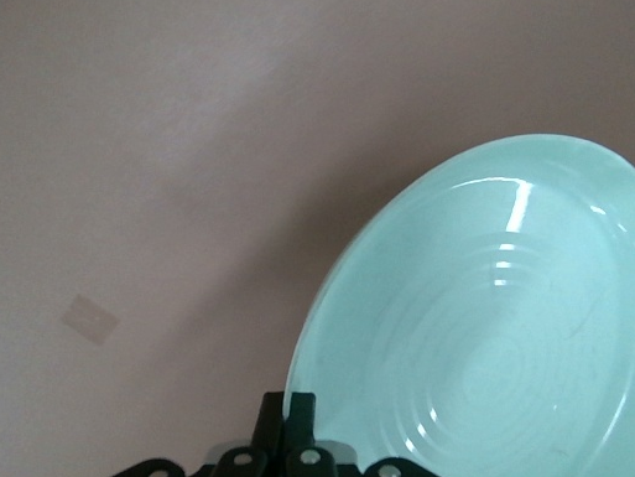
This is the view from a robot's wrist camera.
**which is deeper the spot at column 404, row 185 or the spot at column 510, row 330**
the spot at column 404, row 185

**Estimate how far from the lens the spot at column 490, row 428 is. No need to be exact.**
~20 cm

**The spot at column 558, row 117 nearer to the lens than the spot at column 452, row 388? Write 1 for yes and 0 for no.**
0

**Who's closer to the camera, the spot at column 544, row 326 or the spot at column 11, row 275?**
the spot at column 544, row 326

